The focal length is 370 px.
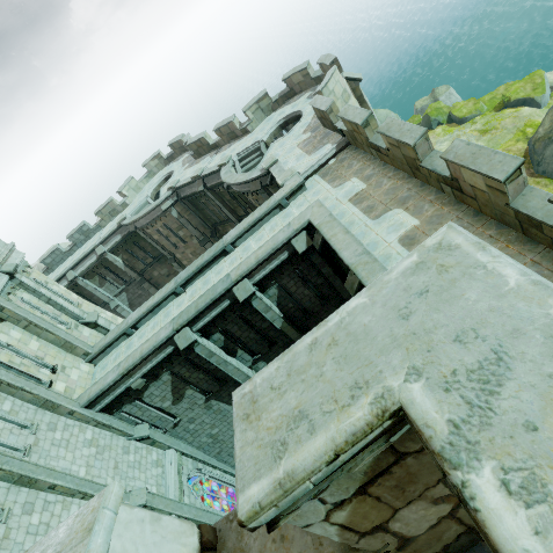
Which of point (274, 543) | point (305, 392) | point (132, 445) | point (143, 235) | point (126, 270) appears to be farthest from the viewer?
point (126, 270)

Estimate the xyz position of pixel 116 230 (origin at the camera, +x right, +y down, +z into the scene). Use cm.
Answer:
(-1403, -412, 3445)

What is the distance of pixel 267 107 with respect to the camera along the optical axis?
90.4 ft

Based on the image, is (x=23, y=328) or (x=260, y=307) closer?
(x=260, y=307)

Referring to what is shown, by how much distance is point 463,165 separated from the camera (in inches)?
353

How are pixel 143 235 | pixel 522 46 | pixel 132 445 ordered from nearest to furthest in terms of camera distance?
pixel 132 445 < pixel 143 235 < pixel 522 46

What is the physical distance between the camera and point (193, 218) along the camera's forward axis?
32715 mm

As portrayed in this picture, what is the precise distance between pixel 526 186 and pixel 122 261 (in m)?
34.3

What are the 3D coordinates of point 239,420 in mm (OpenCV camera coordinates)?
(-158, 636, 1662)

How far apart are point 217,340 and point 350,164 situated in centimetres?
989

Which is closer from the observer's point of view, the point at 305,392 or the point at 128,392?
the point at 305,392

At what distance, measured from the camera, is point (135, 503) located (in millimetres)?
15081

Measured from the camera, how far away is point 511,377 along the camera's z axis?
3.41 ft

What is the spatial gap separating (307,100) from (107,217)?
75.6ft

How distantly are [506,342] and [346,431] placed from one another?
1.95 ft

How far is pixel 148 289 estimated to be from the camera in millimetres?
37488

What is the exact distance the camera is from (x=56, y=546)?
6.30 ft

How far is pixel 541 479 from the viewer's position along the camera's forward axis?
840mm

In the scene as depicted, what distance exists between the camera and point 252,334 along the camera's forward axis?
17198 mm

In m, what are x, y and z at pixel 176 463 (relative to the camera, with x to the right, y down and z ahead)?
(-4.73, 9.00, 18.38)

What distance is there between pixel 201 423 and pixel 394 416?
1979 centimetres

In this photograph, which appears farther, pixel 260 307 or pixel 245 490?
pixel 260 307

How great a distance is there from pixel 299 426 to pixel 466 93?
227ft
